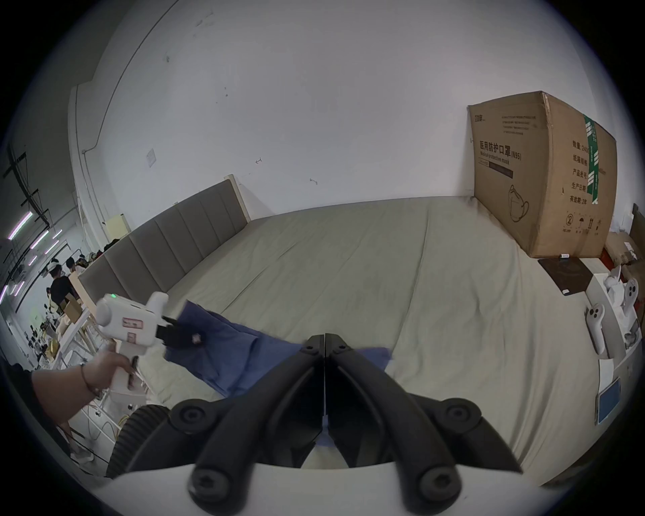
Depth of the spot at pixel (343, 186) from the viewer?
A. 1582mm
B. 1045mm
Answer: B. 1045mm
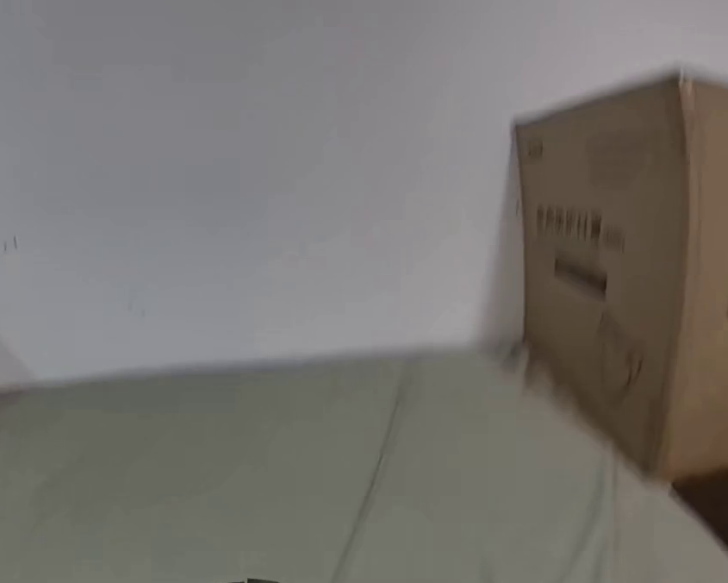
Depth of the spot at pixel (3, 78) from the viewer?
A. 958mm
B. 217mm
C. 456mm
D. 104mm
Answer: A. 958mm
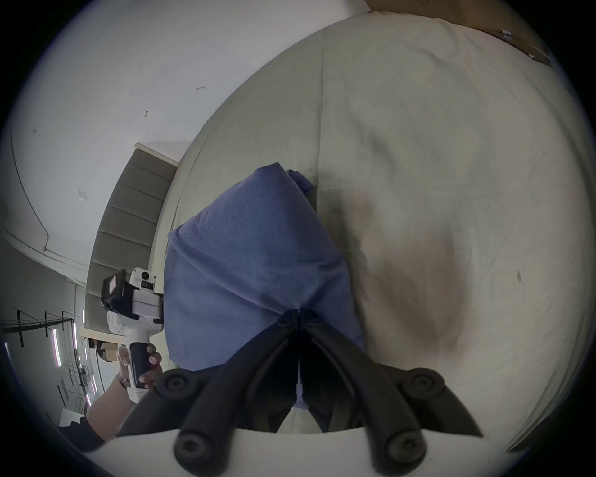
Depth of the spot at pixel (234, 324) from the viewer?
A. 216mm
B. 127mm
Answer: B. 127mm
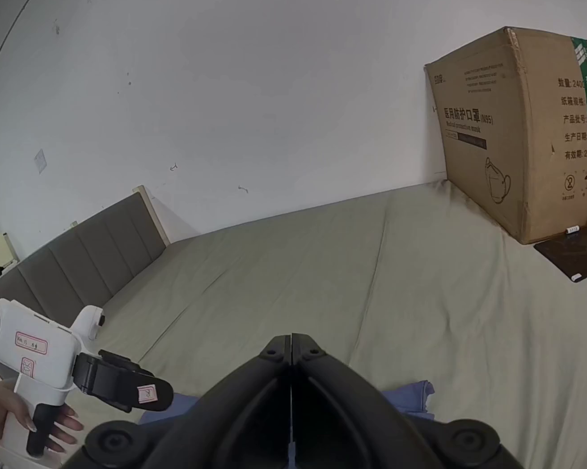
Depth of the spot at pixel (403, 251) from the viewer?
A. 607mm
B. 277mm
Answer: A. 607mm
